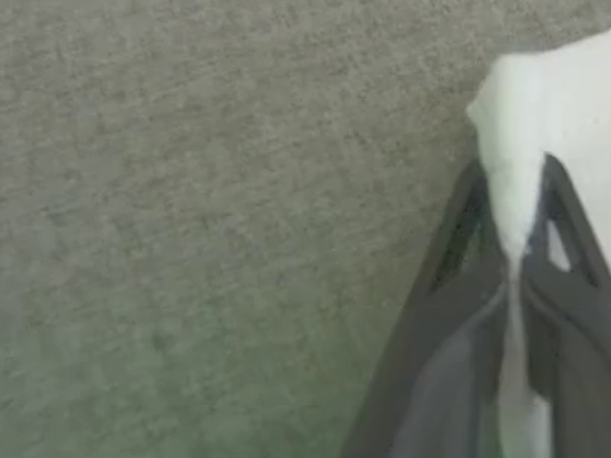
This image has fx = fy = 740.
depth from camera for the spot at (282,62)
In millimetres, please. Leave out the unit.
Answer: 110
Depth estimate for the spot at (174,357), please. In millimetres, please. Leave out the unit.
Answer: 103
What is the direct line distance between the spot at (291,115) and the spot at (174,357), in millimetres? Leave out the unit.
Answer: 35
What's the range from the camera to the spot at (14,241), in millimetres? Leave out the unit.
Answer: 108
How long would a straight line from the spot at (170,303) to the spot at (14,241) be, in millimetres? Leave out the unit.
Answer: 22
Find the distance between the spot at (282,62) and the spot at (186,83). In millimetres, please. Leave out the unit.
Answer: 14
How far away does the spot at (291,115) sit from the point where this was shot, in millimetres? Leave out the unit.
Answer: 108
Estimate the camera's range to the spot at (186,83). In millimetres, please. Leave out the unit.
Answer: 111
